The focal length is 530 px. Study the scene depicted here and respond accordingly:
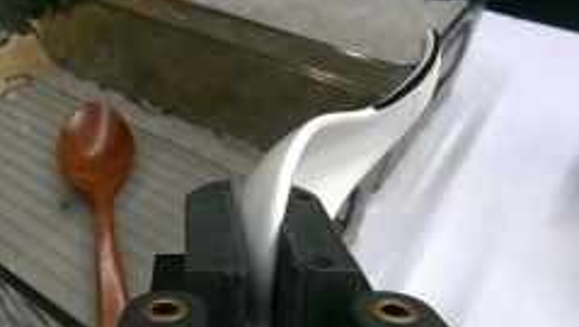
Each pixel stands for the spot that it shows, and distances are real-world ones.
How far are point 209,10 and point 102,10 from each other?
61 millimetres

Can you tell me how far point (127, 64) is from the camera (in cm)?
29.4

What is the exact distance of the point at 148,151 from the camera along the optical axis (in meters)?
0.30

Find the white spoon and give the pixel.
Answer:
(364,132)

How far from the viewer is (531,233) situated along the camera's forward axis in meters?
0.29

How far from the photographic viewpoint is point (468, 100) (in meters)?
0.38

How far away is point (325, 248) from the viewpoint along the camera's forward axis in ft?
0.27

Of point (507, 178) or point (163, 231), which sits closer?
point (163, 231)

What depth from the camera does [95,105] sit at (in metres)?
0.28

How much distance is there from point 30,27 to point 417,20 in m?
0.26

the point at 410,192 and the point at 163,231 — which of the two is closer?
the point at 163,231

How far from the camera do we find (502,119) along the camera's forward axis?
36.9 cm

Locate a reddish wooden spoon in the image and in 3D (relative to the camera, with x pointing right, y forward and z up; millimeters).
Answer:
(98,151), at (-100, 262, 7)

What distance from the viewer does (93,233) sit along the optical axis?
0.24 meters

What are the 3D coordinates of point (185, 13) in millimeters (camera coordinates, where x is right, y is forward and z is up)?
(-56, 279, 80)

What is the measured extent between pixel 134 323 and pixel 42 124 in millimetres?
277

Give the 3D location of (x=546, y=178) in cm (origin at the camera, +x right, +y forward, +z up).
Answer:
(14.3, 32.7, -0.9)

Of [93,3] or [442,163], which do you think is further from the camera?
[442,163]

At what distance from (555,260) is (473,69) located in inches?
7.24
